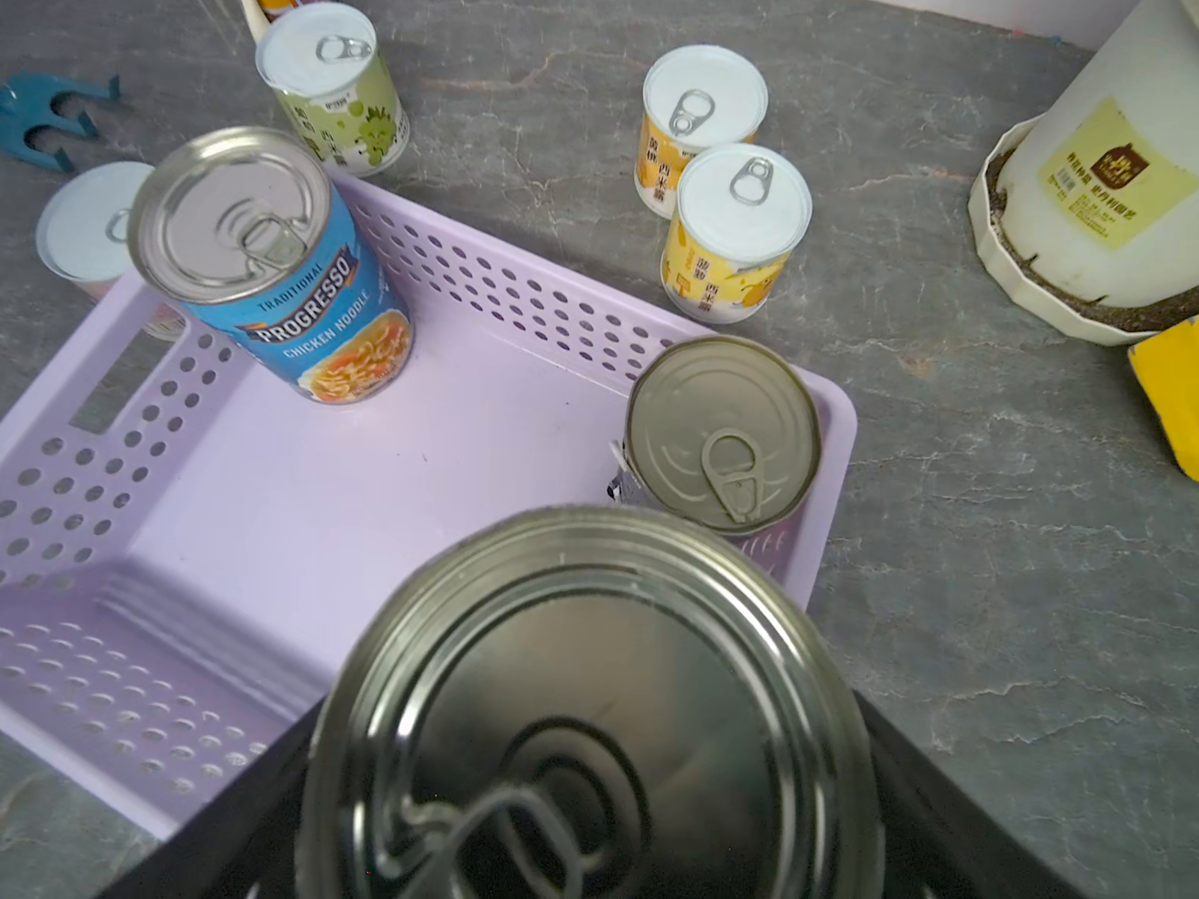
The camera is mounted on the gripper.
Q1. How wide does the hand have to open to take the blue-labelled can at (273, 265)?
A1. About 74 millimetres.

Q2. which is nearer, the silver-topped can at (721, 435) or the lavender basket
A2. It looks like the silver-topped can is nearer.

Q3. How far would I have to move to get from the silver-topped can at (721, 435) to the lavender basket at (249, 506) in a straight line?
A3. Straight line: 264 millimetres.

